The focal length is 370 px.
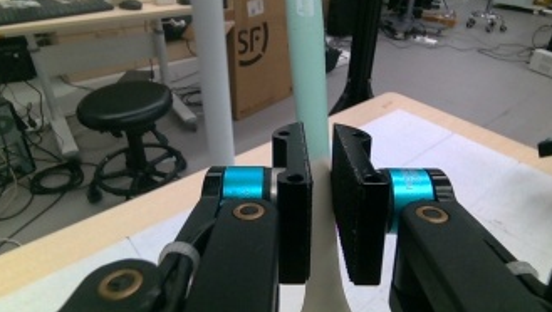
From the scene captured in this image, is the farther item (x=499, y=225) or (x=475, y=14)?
(x=475, y=14)

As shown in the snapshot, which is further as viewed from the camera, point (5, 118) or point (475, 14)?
point (475, 14)

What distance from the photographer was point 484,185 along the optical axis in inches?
22.79

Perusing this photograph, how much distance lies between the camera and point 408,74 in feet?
9.141

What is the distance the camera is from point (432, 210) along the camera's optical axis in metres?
0.068

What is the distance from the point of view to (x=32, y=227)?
1.397 meters

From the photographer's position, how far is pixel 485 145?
2.314ft

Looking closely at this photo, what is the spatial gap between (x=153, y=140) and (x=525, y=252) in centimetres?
154.3

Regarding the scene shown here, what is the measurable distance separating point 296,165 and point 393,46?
141.30 inches

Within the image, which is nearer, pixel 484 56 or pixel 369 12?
pixel 369 12

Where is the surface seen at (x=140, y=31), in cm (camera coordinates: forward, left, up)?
(194.4, 73.3, 67.5)

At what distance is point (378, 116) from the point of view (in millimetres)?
798

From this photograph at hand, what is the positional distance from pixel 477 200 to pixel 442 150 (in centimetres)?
14.0

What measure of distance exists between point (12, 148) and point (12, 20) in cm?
51.1

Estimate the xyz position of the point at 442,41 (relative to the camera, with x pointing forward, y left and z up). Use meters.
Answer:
(3.526, -1.655, 1.145)

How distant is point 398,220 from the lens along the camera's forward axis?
73mm

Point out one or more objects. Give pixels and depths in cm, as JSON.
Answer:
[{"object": "mint-green spatula", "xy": [307, 54], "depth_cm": 12.2}]

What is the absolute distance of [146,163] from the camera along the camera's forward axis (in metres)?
1.472
